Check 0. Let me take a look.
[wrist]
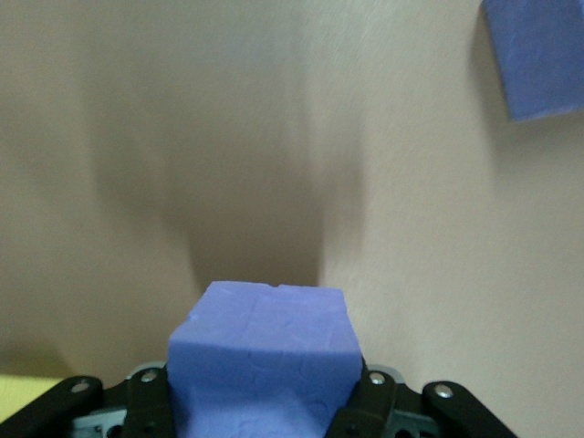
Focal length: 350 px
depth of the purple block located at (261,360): 109 mm
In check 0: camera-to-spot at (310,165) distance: 190 mm
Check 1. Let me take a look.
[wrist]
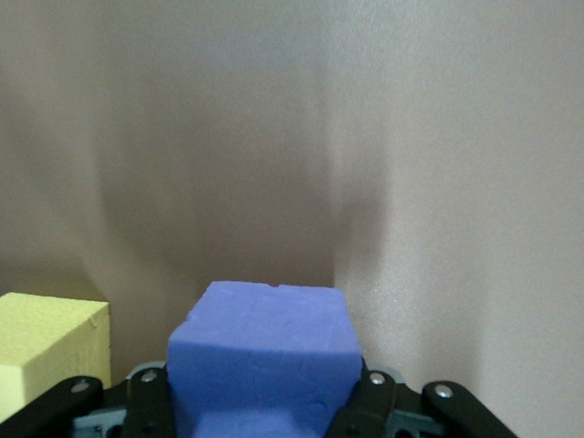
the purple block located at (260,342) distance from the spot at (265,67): 125 mm
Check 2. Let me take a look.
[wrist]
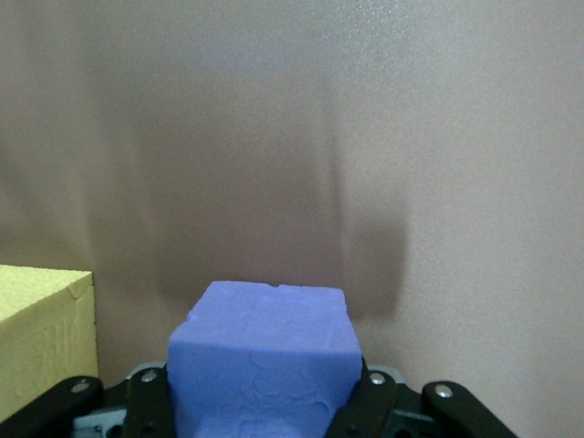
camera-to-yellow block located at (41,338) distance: 142 mm
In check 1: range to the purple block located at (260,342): 111 mm
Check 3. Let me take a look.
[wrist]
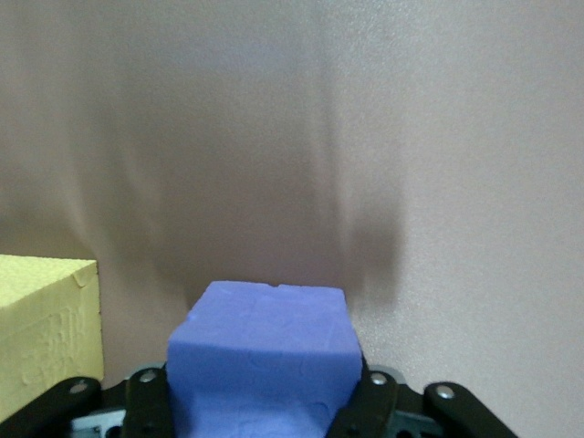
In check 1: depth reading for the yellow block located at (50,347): 155 mm
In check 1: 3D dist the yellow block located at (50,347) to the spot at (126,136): 104 mm
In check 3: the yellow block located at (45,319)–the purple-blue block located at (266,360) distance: 97 mm
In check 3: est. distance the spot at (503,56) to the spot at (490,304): 104 mm
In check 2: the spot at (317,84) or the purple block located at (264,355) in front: the purple block located at (264,355)
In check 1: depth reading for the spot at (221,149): 176 mm
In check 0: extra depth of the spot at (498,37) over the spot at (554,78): 25 mm
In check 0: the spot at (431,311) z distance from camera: 202 mm
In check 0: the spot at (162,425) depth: 84 mm
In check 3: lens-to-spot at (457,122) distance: 144 mm
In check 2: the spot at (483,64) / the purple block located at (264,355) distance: 138 mm
